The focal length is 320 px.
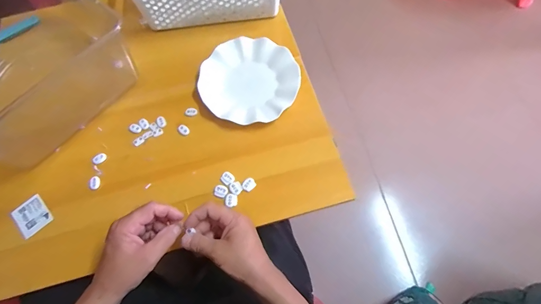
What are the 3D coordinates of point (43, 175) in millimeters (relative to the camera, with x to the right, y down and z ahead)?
(-386, 40, 542)

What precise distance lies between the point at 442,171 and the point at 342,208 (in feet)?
1.559

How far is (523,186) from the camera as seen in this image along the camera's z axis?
128.4cm

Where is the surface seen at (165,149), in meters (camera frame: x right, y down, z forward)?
(-0.185, -0.004, 0.561)

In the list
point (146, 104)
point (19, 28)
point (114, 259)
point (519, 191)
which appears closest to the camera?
point (114, 259)

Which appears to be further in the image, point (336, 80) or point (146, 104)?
point (336, 80)

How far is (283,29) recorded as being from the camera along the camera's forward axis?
649 millimetres

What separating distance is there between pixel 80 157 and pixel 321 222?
1.045m

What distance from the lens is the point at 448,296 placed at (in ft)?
4.132

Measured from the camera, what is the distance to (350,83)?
142.4 cm

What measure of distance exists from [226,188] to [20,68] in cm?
49.1

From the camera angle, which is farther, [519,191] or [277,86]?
[519,191]

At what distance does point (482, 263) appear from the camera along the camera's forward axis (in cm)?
125.0

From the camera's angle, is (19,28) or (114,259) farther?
(19,28)

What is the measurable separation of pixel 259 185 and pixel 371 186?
90.4cm

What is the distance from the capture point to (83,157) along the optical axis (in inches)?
21.65

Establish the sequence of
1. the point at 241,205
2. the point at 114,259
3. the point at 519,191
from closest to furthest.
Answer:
the point at 114,259
the point at 241,205
the point at 519,191

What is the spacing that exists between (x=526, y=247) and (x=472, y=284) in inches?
9.45

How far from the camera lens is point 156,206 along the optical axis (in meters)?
0.408

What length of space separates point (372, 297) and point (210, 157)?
1.031 m

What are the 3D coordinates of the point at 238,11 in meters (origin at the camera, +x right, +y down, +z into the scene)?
(-0.064, -0.282, 0.640)

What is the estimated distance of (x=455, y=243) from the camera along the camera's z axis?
4.339 ft

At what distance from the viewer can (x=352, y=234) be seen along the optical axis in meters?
1.343
